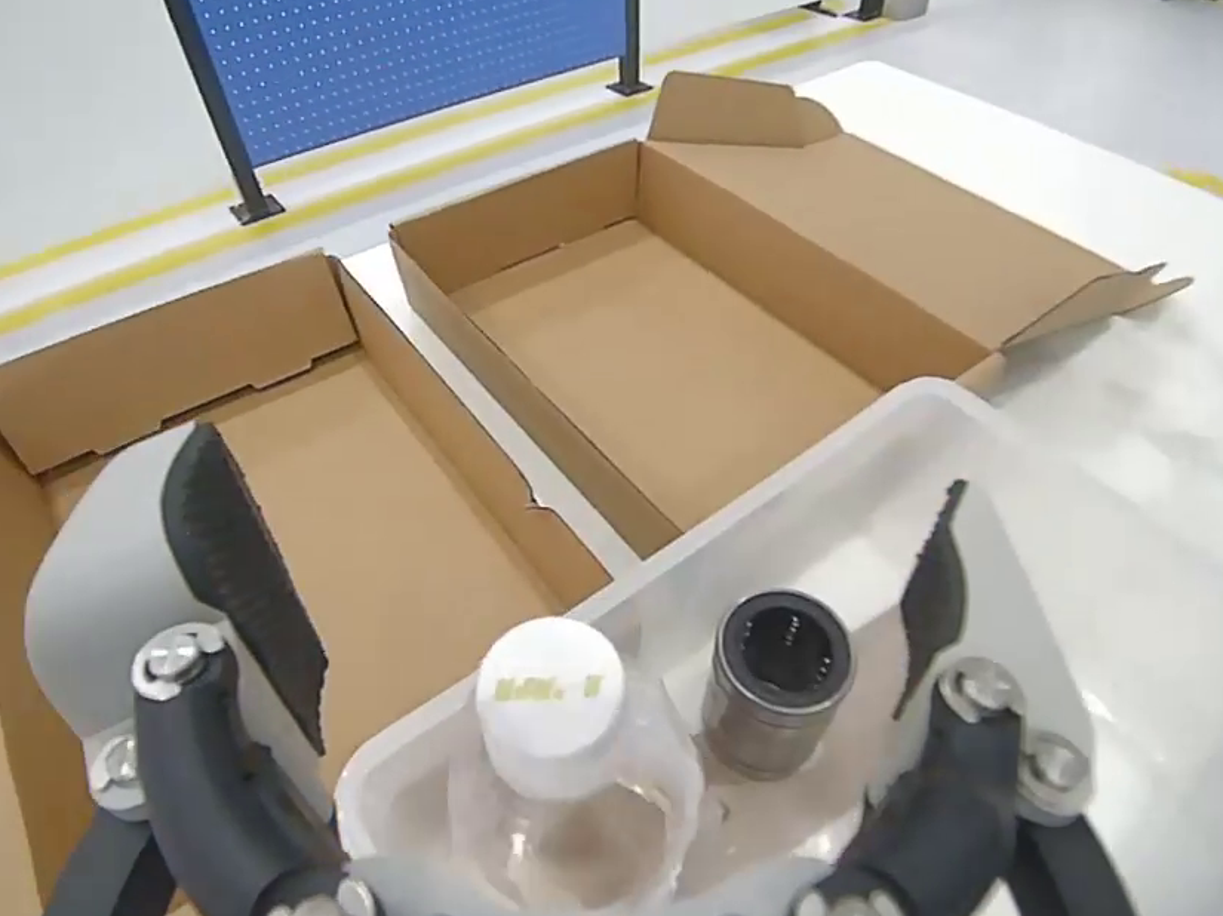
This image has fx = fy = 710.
The span of the metal cylinder @ x=783, y=652 from edge to edge is 0.047m.
For the metal cylinder @ x=783, y=652 versus the bottle @ x=578, y=772, closer to the camera is the bottle.
